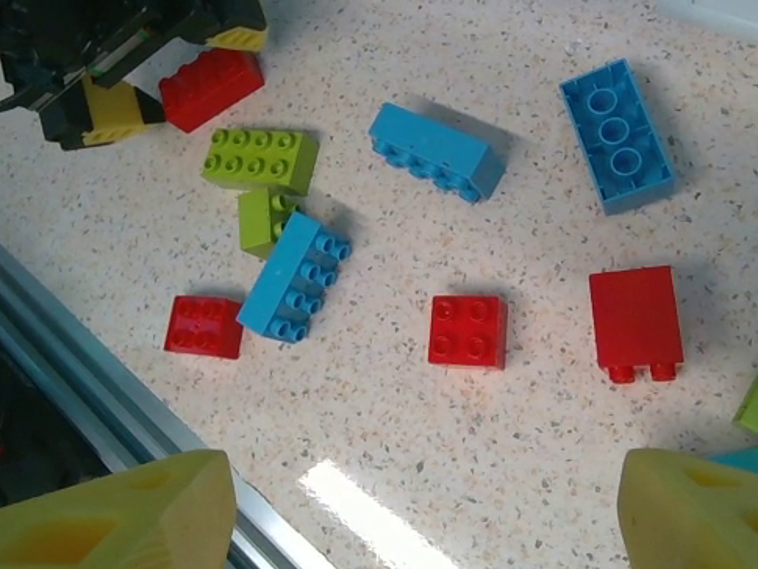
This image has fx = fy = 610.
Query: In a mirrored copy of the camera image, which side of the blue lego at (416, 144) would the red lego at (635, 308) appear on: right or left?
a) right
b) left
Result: b) left
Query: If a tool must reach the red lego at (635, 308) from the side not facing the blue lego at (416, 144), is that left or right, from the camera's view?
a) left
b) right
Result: b) right
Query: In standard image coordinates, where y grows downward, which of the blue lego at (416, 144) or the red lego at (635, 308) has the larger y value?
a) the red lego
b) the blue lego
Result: a) the red lego
